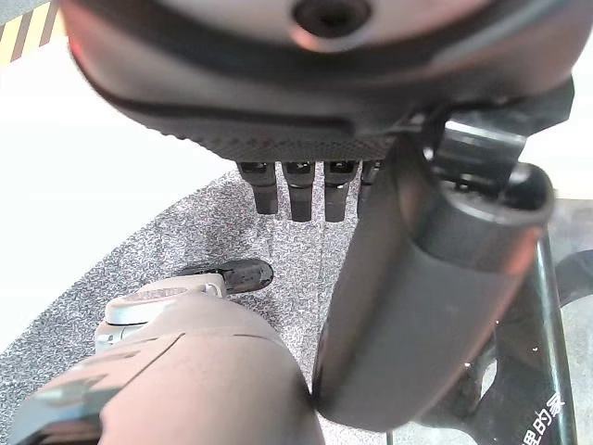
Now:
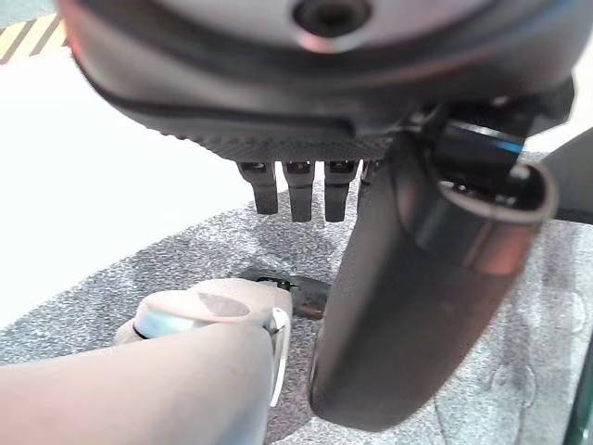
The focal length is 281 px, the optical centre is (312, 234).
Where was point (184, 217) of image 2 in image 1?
[107, 241]
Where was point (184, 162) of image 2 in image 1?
[89, 191]
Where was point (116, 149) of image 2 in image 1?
[16, 198]
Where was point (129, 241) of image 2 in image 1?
[61, 278]
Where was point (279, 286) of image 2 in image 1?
[212, 274]
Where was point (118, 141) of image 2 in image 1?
[15, 189]
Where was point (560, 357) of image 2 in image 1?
hidden
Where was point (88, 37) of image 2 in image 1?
on the gripper
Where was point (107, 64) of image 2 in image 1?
on the gripper
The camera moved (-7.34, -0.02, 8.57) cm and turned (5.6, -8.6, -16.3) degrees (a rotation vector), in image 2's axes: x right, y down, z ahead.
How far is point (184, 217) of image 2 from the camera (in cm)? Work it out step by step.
Match in image 1: (107, 241)
Lens distortion: small
Without the rotation = (107, 241) rotated by (-5.6, 8.6, 16.3) degrees = (167, 219)
Disparity in x = 167 - 184 = -17 px
Pixels from centre = 167 - 312 = -145 px
Depth = (focal length × move right - pixels from centre × move ahead) / disparity = (281 × (-7.34) - (-145) × 8.57) / (-17) = (-2062.54 - (-1242.65)) / (-17) = -819.89 / (-17) = 48.2 cm
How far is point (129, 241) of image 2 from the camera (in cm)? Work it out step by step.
Match in image 1: (61, 278)
Lens distortion: small
Without the rotation = (61, 278) rotated by (-5.6, 8.6, 16.3) degrees = (121, 240)
Disparity in x = 121 - 129 = -8 px, too small to triangulate
Depth by eye ≈ 46.9 cm
